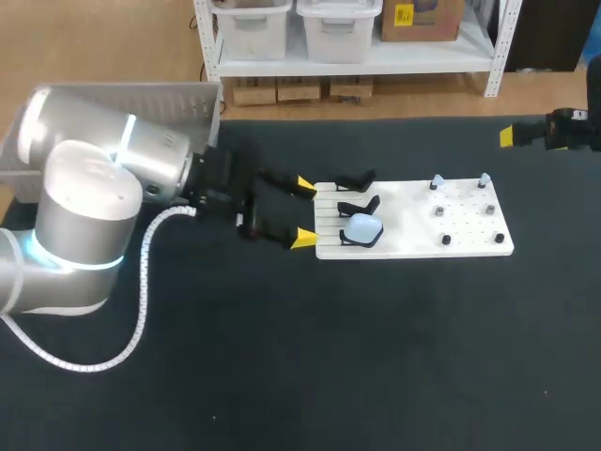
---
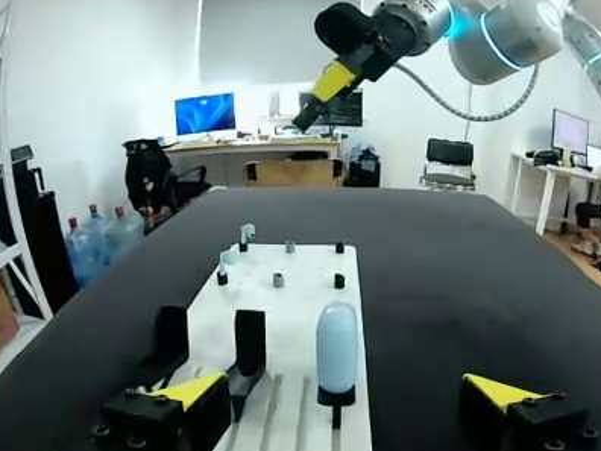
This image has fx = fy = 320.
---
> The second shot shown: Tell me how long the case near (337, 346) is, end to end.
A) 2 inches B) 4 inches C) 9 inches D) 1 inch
A
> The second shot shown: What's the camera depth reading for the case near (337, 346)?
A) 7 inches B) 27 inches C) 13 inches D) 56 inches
A
